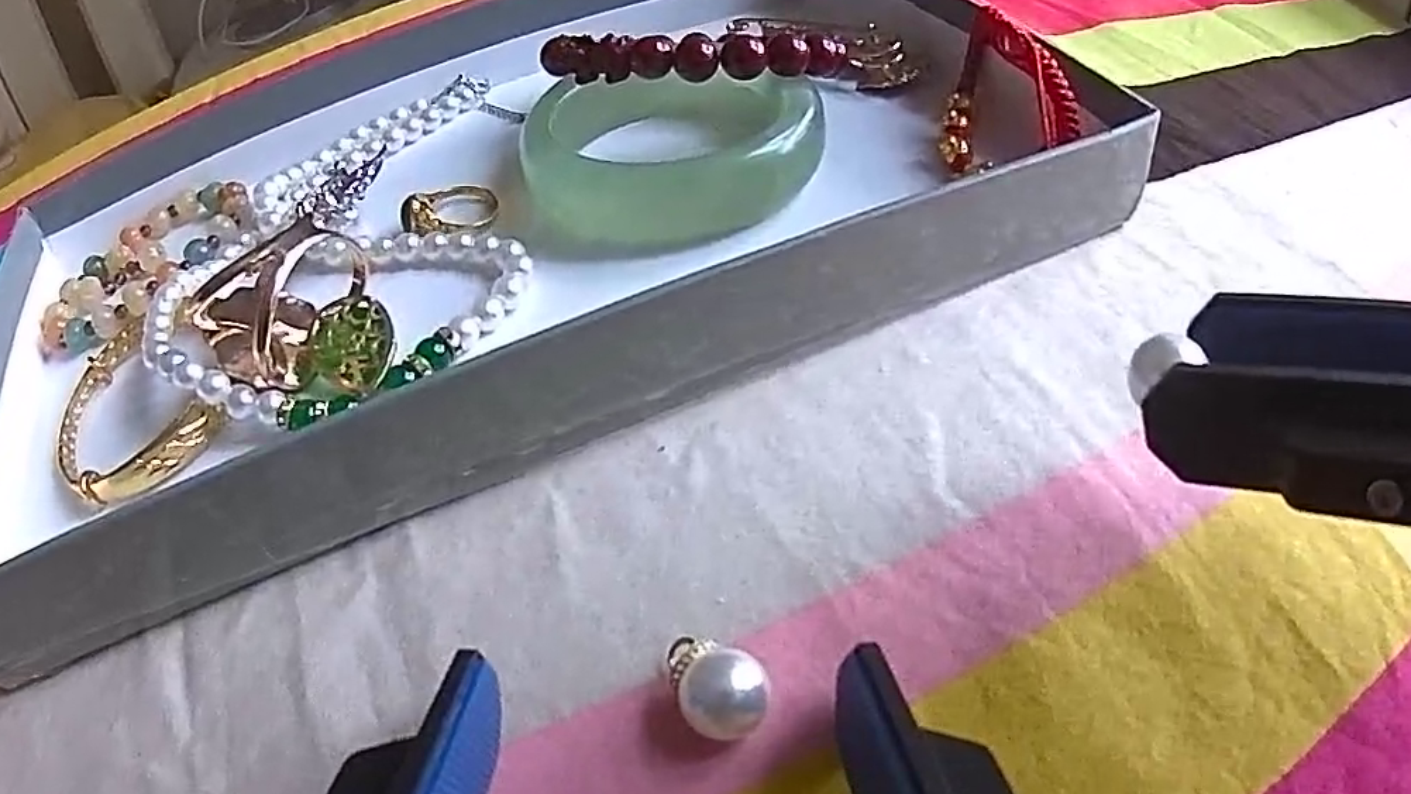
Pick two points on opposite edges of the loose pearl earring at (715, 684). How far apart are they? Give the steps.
Actual span ≈ 1.4 cm
Edge pixels: (700, 735), (727, 645)
Apparent span = √((727 - 700)² + (735 - 645)²) = 94 px
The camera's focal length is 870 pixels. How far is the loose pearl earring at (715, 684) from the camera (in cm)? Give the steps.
Distance from the camera = focal length × actual span / apparent span = 870 × 1.4 / 94 = 13.0 cm
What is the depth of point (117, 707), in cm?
14.1
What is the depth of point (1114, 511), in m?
0.144
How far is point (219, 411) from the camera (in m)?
0.175
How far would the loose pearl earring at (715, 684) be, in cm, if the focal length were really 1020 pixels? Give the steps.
Distance from the camera = focal length × actual span / apparent span = 1020 × 1.4 / 94 = 15.2 cm
